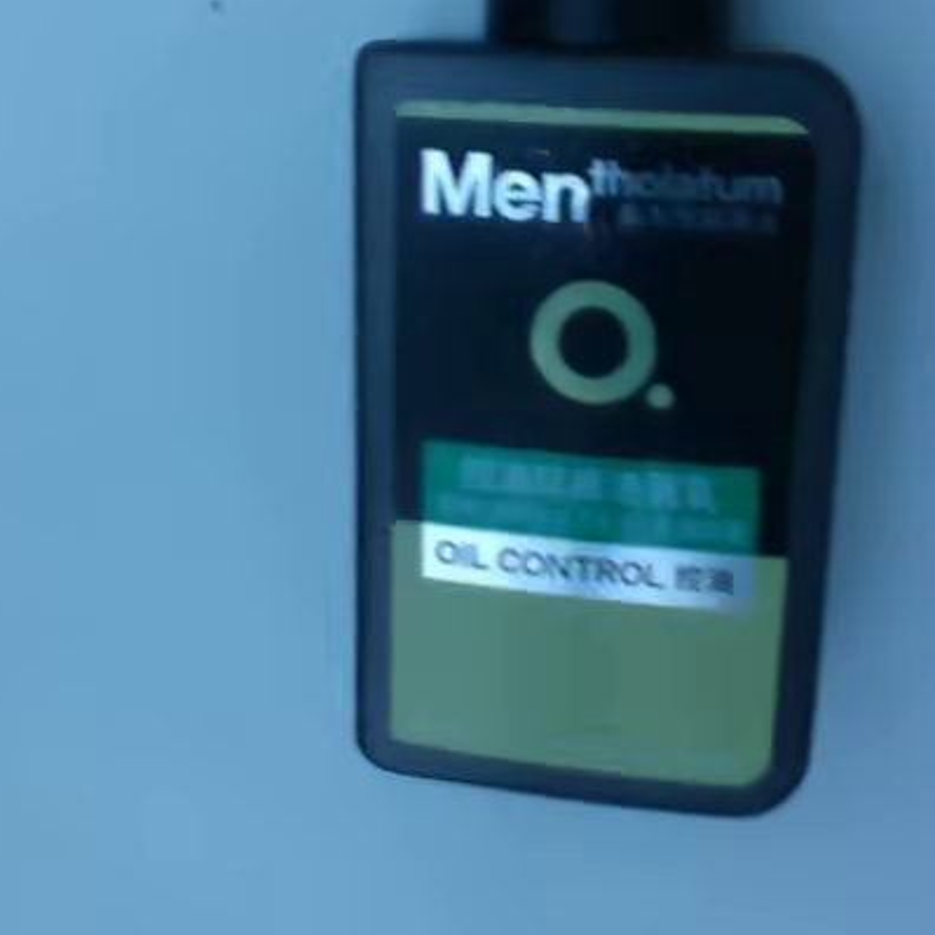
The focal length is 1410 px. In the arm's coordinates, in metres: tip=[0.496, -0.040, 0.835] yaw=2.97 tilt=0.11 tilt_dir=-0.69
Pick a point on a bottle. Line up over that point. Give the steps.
Bottle: pixel (598, 420)
Where the gripper would land: (473, 454)
Error right in the image ≈ 0.016 m
Error up in the image ≈ 0.006 m
Image right, in the arm's axes = (cos(yaw), sin(yaw)) = (cos(2.97), sin(2.97)) = (-0.985, 0.171)
Image up, in the arm's axes = (-sin(yaw), cos(yaw)) = (-0.171, -0.985)
Move = error right × image right + error up × image up = 0.016 × (-0.985, 0.171) + 0.006 × (-0.171, -0.985) = (-0.017, -0.003) m
New position = tip + move = (0.496, -0.040) + (-0.017, -0.003) = (0.479, -0.043) m
Distance to move = √((-0.017)² + (-0.003)²) = 0.017 m
Already lined up (within 0.02 m)? 0.017 < 0.02, so yes
